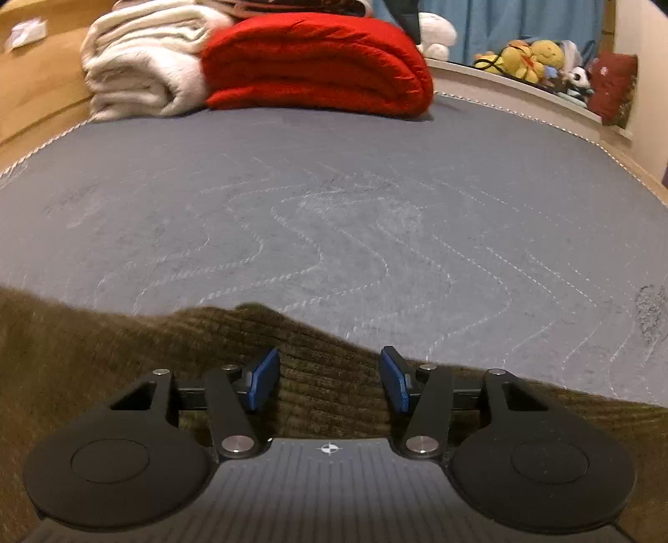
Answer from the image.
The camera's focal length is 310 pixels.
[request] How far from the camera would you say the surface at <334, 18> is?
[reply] 0.527 m
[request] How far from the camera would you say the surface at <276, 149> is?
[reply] 0.449 m
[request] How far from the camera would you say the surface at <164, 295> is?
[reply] 0.212 m
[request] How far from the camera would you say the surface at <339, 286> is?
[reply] 0.228 m
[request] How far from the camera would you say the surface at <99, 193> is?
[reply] 0.353 m
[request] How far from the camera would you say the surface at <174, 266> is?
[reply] 0.237 m
